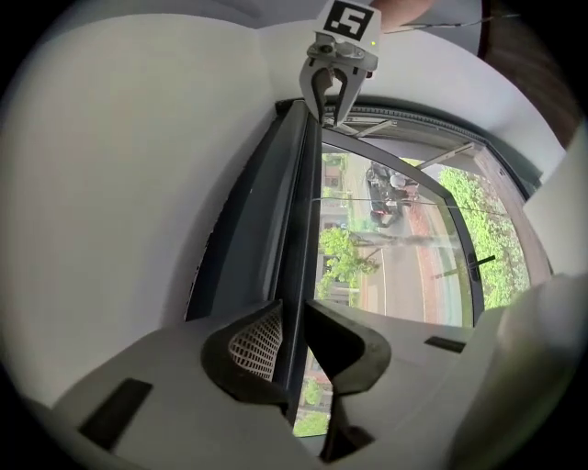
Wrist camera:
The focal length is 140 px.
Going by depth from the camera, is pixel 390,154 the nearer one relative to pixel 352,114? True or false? False.
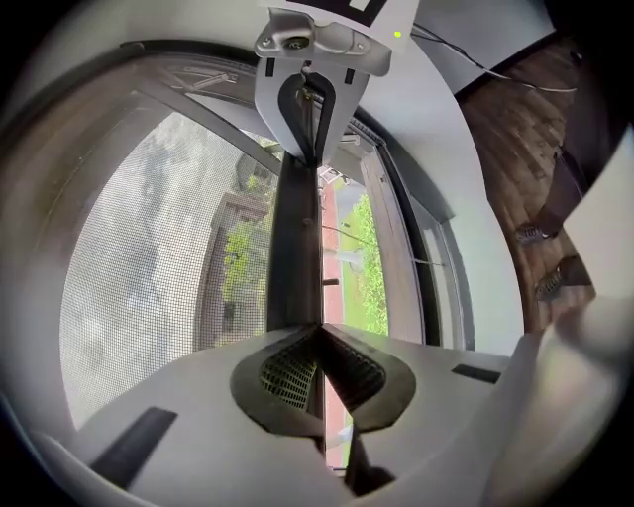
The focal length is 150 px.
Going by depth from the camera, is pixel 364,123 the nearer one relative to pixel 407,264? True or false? False.
